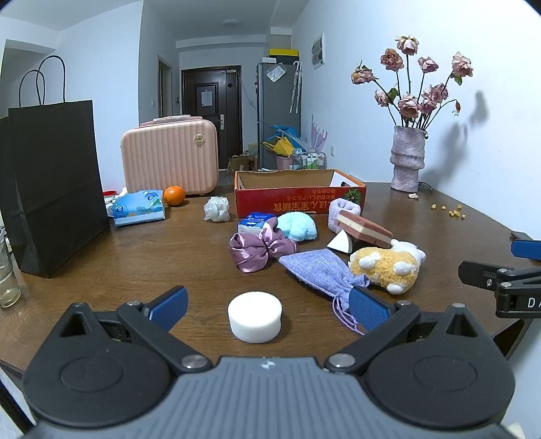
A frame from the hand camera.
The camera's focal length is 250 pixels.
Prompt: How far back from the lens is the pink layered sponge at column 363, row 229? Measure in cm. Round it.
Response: 40

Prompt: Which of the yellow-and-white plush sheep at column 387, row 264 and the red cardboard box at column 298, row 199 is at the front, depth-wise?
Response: yellow-and-white plush sheep

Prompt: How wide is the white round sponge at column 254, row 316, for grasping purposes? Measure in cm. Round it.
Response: 6

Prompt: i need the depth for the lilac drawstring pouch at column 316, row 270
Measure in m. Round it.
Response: 0.33

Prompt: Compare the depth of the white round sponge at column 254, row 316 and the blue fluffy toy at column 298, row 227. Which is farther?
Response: blue fluffy toy

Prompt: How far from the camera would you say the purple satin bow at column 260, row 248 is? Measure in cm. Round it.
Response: 40

